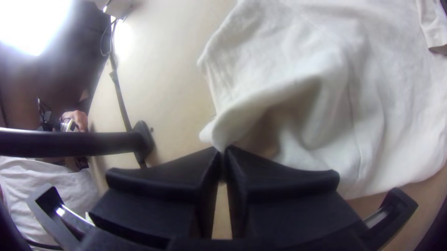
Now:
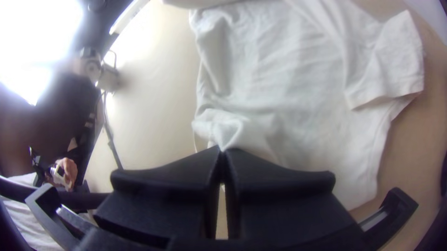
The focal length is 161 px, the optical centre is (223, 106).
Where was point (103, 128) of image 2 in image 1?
[108, 58]
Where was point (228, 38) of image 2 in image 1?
out of view
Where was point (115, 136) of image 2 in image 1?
[120, 65]
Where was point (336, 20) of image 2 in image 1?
out of view
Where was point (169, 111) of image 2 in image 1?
[195, 14]
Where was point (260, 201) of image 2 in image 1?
on the gripper
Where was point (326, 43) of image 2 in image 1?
out of view
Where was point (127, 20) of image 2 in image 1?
out of view
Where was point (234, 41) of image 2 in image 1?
out of view
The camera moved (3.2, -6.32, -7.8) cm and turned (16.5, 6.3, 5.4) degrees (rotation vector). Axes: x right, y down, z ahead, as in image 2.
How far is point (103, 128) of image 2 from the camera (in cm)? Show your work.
In image 1: (108, 58)
Lens distortion: too large to triangulate
Estimated depth ≈ 35.9 cm
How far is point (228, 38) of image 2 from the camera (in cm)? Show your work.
In image 1: out of view, so can't triangulate
Estimated depth ≈ 26.3 cm
